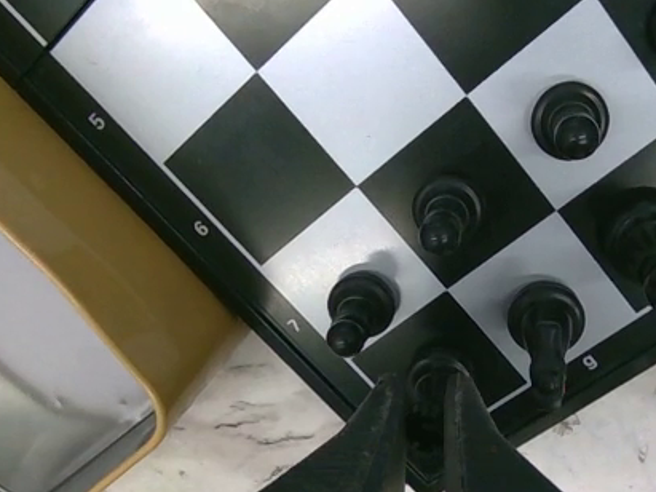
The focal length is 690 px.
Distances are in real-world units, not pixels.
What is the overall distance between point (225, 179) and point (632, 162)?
3.55 inches

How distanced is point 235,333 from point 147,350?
35 millimetres

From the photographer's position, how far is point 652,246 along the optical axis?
0.428ft

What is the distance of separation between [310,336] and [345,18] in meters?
0.075

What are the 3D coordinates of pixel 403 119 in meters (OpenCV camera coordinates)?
(0.016, -0.027, 0.149)

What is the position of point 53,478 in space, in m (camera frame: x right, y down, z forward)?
(-0.084, 0.073, 0.230)

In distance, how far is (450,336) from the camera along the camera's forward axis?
0.538 ft

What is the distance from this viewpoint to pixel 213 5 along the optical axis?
152 millimetres

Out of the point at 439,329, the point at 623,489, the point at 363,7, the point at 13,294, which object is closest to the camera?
the point at 363,7

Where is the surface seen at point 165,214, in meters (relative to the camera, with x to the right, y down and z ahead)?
(-0.037, -0.007, 0.172)

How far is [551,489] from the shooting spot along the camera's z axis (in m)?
0.081

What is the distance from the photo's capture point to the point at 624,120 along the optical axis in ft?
0.449

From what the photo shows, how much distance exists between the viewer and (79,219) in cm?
15.9

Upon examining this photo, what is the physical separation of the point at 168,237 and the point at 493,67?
0.281 feet

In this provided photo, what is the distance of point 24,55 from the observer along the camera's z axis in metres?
0.167

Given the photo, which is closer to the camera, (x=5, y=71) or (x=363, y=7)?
(x=363, y=7)

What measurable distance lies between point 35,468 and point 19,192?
4.61 inches

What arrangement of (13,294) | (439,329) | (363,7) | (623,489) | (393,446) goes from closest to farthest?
1. (393,446)
2. (363,7)
3. (439,329)
4. (623,489)
5. (13,294)

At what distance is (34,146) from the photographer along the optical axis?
16.4 centimetres

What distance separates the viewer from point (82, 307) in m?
0.144

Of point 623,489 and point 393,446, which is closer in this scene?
point 393,446

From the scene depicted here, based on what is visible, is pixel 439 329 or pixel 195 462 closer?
pixel 439 329

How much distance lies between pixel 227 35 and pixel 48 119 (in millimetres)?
47
